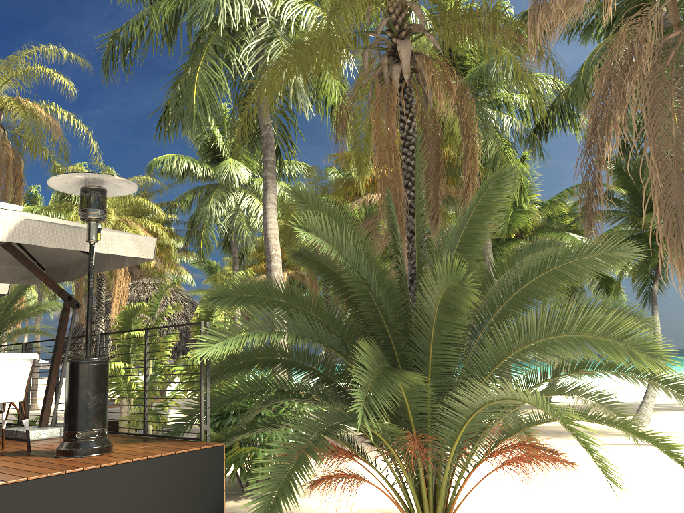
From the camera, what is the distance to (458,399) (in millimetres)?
5896

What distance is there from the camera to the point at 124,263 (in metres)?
6.17

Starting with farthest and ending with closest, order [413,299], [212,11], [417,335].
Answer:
[212,11] > [413,299] > [417,335]

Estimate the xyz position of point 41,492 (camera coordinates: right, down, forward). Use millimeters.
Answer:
(-1857, 1530, 3663)

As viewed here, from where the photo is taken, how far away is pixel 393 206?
24.7 feet

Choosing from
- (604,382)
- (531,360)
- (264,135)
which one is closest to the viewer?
(531,360)

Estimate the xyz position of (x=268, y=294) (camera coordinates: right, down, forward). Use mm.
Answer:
(-825, 548, 6617)

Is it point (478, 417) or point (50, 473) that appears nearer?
point (50, 473)

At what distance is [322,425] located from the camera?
4.89 m

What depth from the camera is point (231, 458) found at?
10.6 metres

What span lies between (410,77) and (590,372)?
5395 millimetres

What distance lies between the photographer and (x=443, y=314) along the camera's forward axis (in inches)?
208

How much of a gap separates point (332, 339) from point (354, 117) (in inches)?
273

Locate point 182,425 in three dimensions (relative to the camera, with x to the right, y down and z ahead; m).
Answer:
(-1.48, 1.68, 5.51)

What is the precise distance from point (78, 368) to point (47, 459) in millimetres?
670

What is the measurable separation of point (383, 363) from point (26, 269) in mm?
4804

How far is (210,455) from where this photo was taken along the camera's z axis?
465cm

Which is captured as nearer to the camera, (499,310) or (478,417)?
(478,417)

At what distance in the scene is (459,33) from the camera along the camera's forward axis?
9.37m

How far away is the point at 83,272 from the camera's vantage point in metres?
6.71

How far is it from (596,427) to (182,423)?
19.0m

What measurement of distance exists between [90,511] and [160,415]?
912cm

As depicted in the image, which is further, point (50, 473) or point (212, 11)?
point (212, 11)
